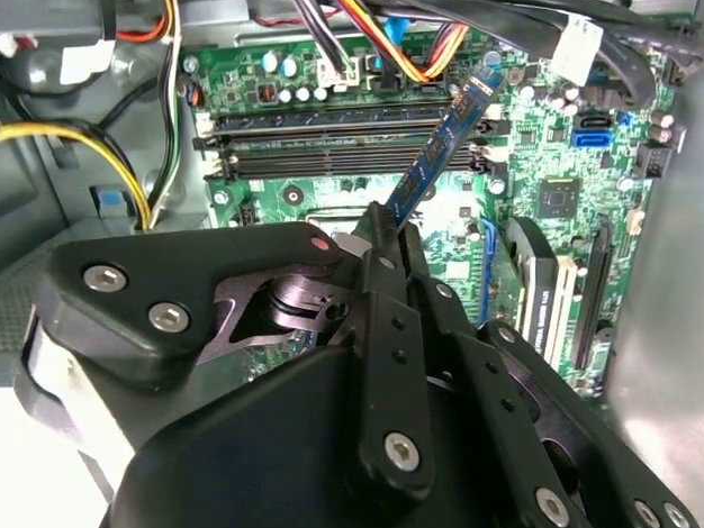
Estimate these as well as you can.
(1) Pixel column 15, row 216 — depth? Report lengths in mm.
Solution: ~253 mm
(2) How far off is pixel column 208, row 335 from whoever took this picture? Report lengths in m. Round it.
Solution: ~0.08 m
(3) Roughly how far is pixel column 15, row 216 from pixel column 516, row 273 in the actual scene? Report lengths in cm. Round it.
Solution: ~27 cm
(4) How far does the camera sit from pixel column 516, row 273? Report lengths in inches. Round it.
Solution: ~8 in
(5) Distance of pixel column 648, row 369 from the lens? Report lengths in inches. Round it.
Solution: ~10 in
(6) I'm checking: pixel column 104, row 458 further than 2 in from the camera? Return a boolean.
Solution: true
